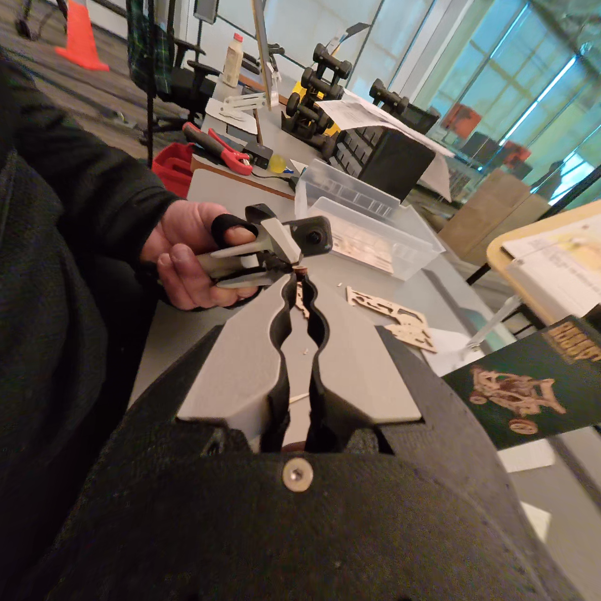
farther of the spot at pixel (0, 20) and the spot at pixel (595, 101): The spot at pixel (595, 101)
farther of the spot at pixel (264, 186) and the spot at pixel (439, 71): The spot at pixel (439, 71)
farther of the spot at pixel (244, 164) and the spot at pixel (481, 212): The spot at pixel (481, 212)
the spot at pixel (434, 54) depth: 12.5 feet
